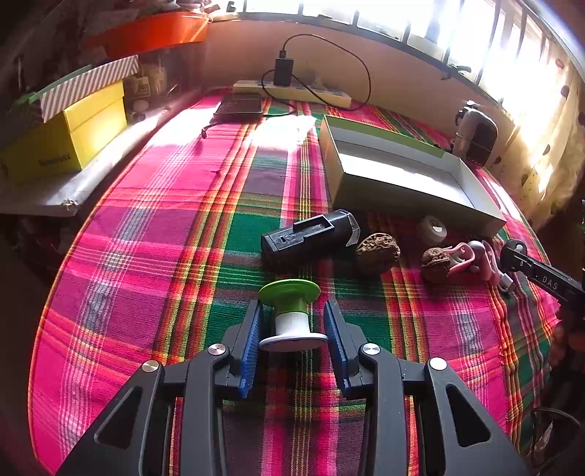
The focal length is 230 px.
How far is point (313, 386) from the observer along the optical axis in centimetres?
10.5

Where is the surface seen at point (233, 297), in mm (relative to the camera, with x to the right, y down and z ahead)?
(-36, 29, 132)

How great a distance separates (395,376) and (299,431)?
6.7cm

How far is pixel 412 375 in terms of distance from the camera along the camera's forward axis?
0.065 m

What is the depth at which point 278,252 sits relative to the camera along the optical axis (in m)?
0.135

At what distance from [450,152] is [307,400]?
540mm

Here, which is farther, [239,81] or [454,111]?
[454,111]

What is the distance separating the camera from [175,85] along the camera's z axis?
0.362 m

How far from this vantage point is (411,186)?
24.2 centimetres

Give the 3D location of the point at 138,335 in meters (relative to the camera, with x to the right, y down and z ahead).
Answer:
(-0.092, 0.052, 0.105)

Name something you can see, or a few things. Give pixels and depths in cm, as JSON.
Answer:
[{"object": "power strip", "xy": [292, 91], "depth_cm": 39.0}, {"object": "spool", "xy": [290, 314], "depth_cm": 10.8}, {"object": "little white disc", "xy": [433, 228], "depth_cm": 17.2}]

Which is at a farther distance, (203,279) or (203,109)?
(203,109)

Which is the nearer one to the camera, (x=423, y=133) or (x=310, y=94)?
(x=310, y=94)

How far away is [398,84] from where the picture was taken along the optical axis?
17.51 inches

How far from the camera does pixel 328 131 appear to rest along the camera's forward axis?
223mm

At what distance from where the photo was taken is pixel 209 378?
6.2 cm

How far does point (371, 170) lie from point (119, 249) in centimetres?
27.0

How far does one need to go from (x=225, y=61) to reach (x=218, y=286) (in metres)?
0.596
